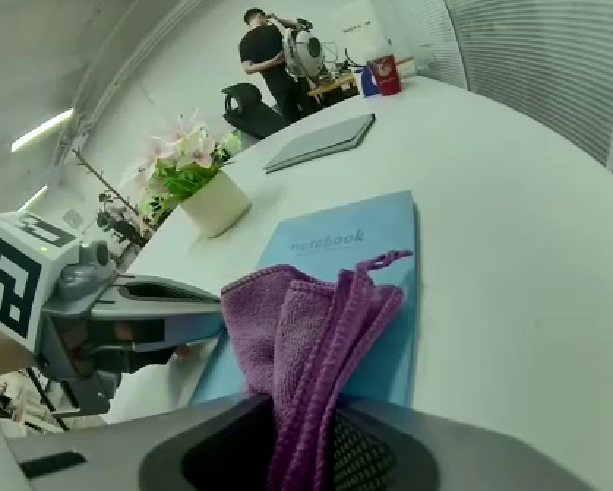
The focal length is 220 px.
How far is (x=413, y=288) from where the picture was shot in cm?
12.7

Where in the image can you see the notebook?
[386,247]

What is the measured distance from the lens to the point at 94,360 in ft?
0.369

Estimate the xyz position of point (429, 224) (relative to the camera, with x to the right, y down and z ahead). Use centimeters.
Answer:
(9.8, -1.9, 16.8)

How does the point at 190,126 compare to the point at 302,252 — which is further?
the point at 190,126

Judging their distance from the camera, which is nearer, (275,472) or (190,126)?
(275,472)

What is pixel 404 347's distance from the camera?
0.104m

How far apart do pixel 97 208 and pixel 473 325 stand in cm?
654.1

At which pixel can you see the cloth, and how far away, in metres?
[297, 360], 0.090 metres

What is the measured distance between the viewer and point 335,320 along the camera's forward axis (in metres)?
0.101

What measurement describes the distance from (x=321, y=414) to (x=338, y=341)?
0.108 feet

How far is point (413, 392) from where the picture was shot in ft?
0.288

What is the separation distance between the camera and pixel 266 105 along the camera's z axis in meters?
1.318

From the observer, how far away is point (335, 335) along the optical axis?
9.5cm

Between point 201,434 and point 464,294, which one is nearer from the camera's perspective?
point 201,434

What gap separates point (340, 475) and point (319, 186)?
30.4 cm

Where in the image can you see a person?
(268,53)

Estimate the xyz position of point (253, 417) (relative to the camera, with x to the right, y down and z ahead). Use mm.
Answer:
(-21, 70, 72)

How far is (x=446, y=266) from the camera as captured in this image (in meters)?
0.134

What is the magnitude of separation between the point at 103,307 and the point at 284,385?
13.4 cm
